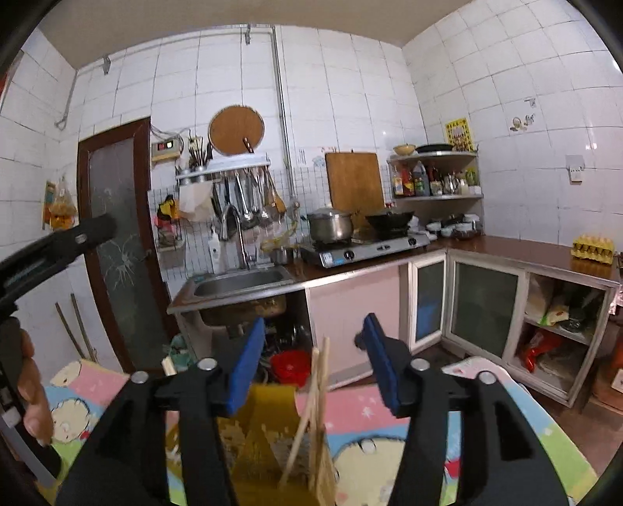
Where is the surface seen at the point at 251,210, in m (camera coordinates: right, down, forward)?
(-0.360, -0.266, 1.374)

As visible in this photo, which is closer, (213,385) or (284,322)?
(213,385)

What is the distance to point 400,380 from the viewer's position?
0.235 feet

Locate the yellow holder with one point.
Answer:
[268,424]

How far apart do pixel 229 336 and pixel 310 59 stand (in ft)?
7.100

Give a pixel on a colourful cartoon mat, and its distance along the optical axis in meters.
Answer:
(389, 428), 0.251 meters

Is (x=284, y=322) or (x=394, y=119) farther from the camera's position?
(x=394, y=119)

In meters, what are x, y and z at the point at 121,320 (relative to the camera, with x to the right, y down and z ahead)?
(-1.377, 0.468, 1.277)

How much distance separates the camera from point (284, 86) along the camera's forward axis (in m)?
1.390

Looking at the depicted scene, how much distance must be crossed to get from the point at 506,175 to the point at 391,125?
1.014 metres

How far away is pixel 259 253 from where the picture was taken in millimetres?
1465

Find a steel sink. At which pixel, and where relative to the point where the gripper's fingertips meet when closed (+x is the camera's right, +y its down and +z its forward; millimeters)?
(241, 282), offset (-353, 96, 1029)

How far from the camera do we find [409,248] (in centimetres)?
126.9

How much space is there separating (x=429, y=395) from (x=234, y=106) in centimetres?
170.0

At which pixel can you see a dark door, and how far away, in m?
[117, 241], 1.212 m

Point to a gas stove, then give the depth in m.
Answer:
(366, 245), 1.216 m

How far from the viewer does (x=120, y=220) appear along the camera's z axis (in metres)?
1.203

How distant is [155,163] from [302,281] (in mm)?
1203

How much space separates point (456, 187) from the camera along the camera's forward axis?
146.2cm

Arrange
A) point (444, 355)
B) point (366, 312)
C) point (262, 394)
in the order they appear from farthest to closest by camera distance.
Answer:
point (444, 355) > point (366, 312) > point (262, 394)

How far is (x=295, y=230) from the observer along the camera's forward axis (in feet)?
5.057

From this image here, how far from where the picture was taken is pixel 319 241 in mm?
1330
